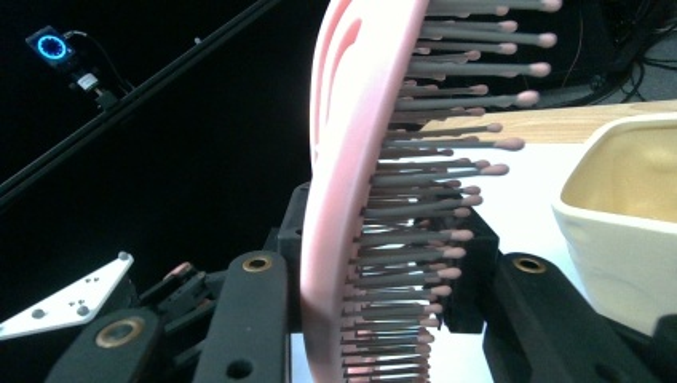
Operator: Depth ordering question: the point at <201, 53> in front of the brush @ <352, 174> relative to the camera?
Robot: no
Operator: Estimate the distance that separates the point at <118, 104> and the brush @ <352, 174>.
Robot: 43.4 inches
Operator: The cup @ <623, 198>: more than 20 inches from the lens or not?
Robot: no
Operator: When you look at this photo, can you tell me which of the two, the point at <636, 99> or the point at <193, 146>, is positioned farther away from the camera that took it?
Robot: the point at <636, 99>
Operator: From where this photo was taken, how far away is the point at <363, 300>?
Robot: 2.9 inches
Operator: closer one? the point at <118, 104> / the point at <281, 110>
Robot: the point at <118, 104>
Operator: For this image, determine the depth of the point at <506, 160>.
Robot: 16.1 inches
Operator: I'm wondering how far the point at <636, 99> is from the cup @ <623, 198>.
Robot: 55.2 inches
